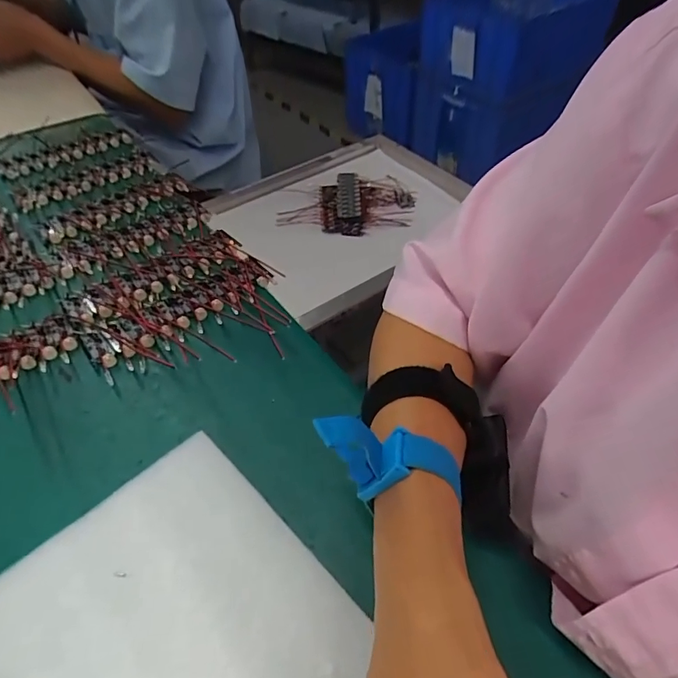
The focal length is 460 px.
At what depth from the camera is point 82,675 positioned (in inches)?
8.63

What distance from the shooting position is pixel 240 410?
0.331m

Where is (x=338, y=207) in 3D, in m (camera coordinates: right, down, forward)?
(-0.002, -0.266, 0.926)

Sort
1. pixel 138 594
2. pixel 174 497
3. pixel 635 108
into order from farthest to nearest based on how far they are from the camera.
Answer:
pixel 174 497, pixel 138 594, pixel 635 108

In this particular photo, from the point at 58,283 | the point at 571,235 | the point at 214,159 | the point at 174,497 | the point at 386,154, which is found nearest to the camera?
the point at 571,235

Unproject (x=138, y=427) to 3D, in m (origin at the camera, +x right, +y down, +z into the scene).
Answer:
(-0.141, 0.063, 0.323)

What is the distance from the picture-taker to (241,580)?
0.801ft

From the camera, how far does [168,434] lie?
32.0 cm

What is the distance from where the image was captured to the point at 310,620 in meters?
0.235

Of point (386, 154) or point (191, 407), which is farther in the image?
point (386, 154)

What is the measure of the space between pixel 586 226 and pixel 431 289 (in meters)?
0.085

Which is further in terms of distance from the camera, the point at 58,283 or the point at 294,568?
the point at 58,283

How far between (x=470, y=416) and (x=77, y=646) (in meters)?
0.228

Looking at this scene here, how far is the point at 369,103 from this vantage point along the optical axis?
2.072 meters

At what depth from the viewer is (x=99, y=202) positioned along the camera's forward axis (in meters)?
0.517

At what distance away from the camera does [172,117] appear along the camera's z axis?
0.885 m

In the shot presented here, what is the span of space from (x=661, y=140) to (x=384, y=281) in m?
0.604

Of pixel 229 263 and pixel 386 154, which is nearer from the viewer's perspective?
pixel 229 263

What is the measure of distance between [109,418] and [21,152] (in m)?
0.463

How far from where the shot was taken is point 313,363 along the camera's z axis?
35.5cm

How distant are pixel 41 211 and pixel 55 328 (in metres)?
0.201

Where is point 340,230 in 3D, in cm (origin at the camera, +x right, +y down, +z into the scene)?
(0.3, -21.2, 90.1)

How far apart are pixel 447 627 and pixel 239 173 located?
103.9cm
